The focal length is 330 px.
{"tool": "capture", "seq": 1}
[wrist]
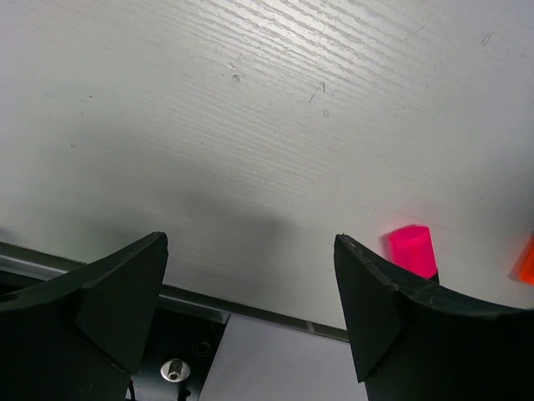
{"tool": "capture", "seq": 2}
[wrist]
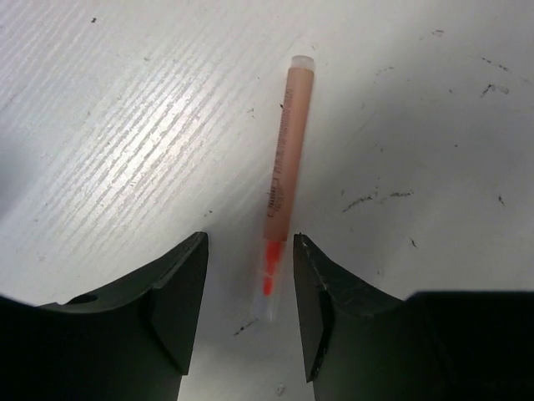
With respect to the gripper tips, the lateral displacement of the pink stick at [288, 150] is 1.8 centimetres to the right.
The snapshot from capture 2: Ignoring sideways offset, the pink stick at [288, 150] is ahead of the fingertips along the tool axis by 3.1 centimetres.
